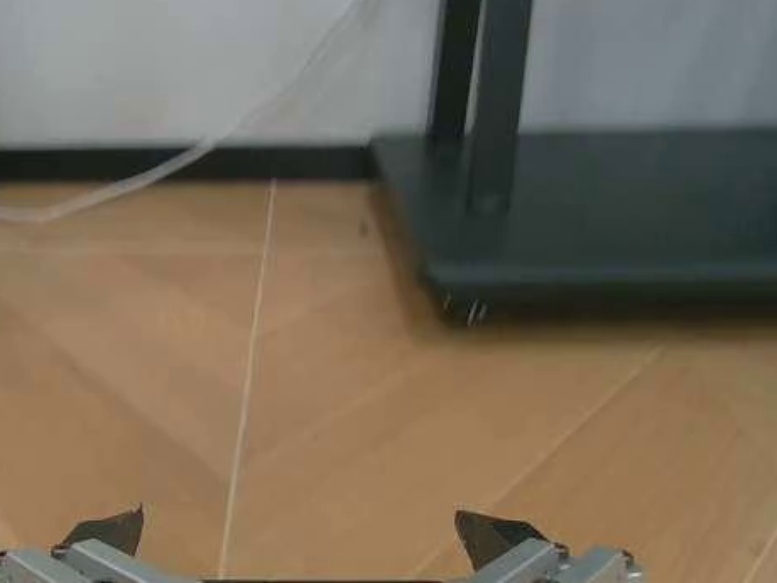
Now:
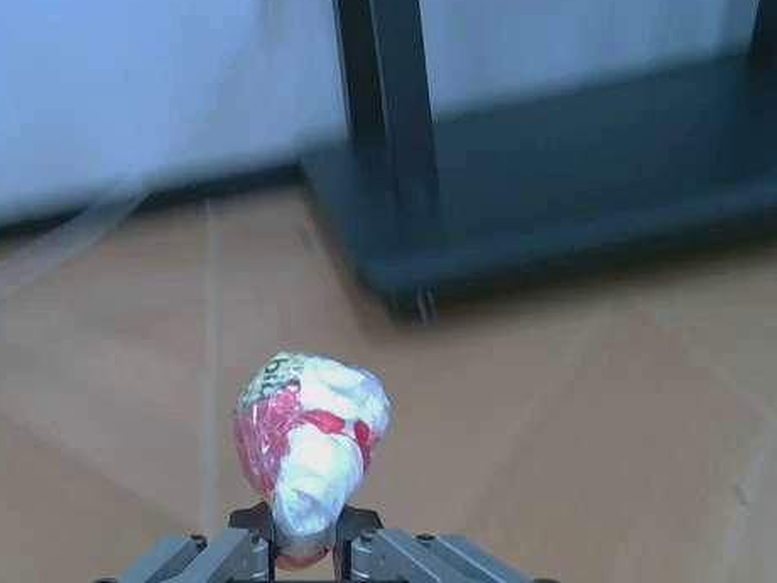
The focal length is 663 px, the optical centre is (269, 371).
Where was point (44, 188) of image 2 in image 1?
[117, 128]
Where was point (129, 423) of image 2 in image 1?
[168, 367]
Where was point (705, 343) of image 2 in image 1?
[745, 402]
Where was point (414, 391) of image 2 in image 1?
[452, 391]
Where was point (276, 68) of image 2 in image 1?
[368, 55]
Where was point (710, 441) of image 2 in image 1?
[736, 494]
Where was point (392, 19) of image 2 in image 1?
[504, 25]
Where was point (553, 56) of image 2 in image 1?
[642, 98]
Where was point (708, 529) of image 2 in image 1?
[722, 574]
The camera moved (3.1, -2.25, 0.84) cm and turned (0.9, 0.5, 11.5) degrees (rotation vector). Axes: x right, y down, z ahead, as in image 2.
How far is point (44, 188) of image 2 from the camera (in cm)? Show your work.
Same point in image 1: (117, 128)
Lens distortion: small
Without the rotation = (117, 128) rotated by (-0.9, -0.5, -11.5) degrees = (67, 175)
Disparity in x = 67 - 44 = 23 px
Pixels from centre = 67 - 269 = -202 px
Depth = (focal length * move right - pixels from centre * move ahead) / disparity = (663 * 3.1 - (-202) * 0.84) / 23 = (2055.3 - (-169.68)) / 23 = 2224.98 / 23 = 96.7 cm
